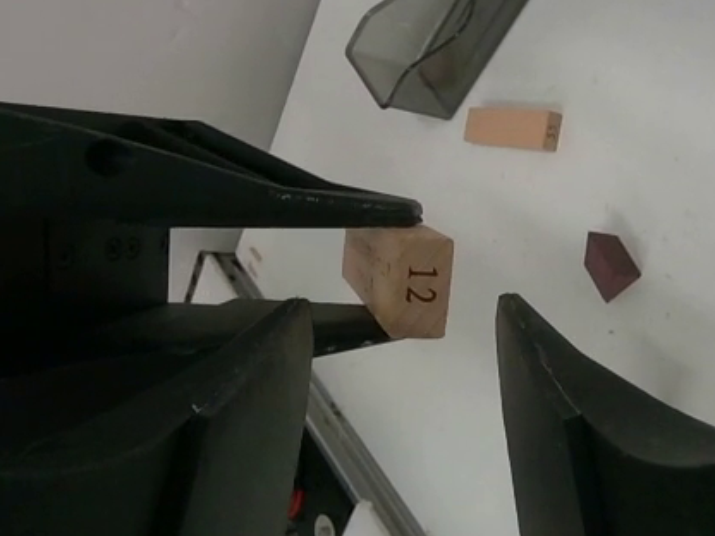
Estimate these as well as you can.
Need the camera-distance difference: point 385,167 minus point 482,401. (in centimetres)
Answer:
Point 385,167 is 10.6 centimetres farther back.
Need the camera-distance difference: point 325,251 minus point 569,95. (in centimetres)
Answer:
Point 325,251 is 23.1 centimetres farther back.
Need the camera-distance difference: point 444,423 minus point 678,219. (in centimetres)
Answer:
Point 444,423 is 14.5 centimetres farther back.
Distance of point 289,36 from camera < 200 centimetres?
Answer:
yep
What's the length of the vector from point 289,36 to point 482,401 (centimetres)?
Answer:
It's about 51.0 centimetres.
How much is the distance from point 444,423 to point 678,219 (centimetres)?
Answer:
Around 22.9 centimetres.
